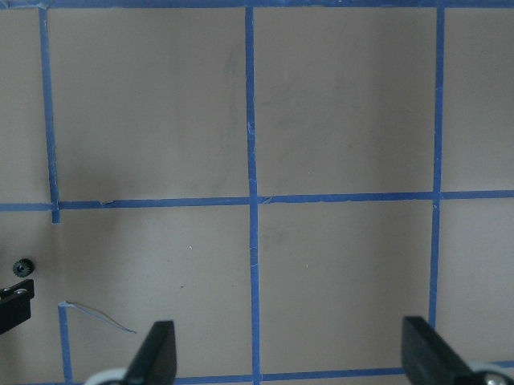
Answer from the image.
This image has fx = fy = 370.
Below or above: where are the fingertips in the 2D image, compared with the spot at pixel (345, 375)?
The fingertips appear above the spot at pixel (345, 375) in the 2D image.
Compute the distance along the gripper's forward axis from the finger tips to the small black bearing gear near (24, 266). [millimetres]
About 294 mm along the axis.
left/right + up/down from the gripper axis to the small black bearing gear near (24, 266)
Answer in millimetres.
Go 303 mm to the left and 67 mm down.
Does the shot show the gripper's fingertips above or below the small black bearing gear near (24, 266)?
In the shot, the gripper's fingertips are below the small black bearing gear near (24, 266).
